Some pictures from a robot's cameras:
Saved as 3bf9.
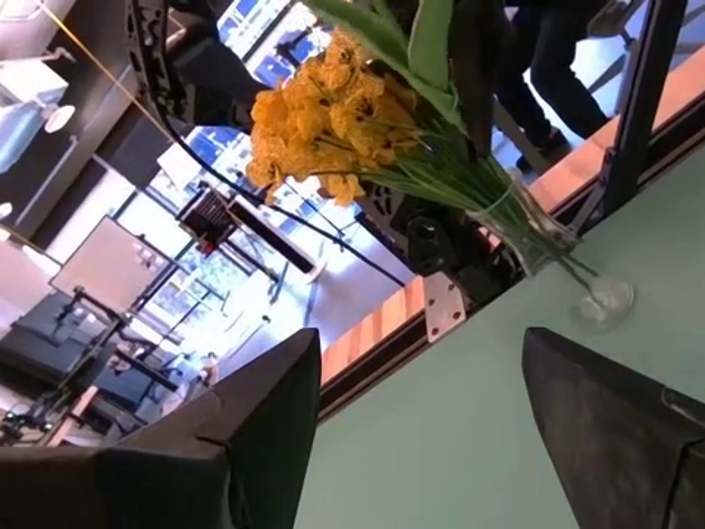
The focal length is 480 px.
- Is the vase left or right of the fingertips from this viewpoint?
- Right.
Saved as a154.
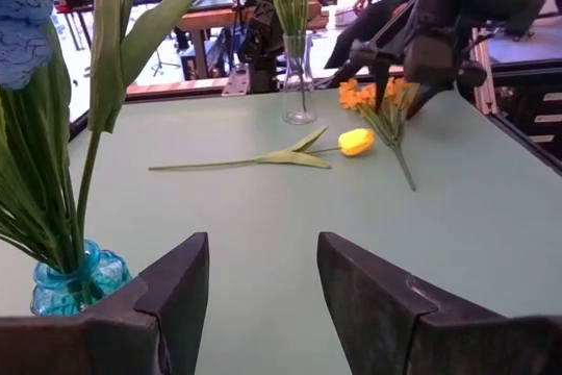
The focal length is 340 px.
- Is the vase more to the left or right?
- Left.
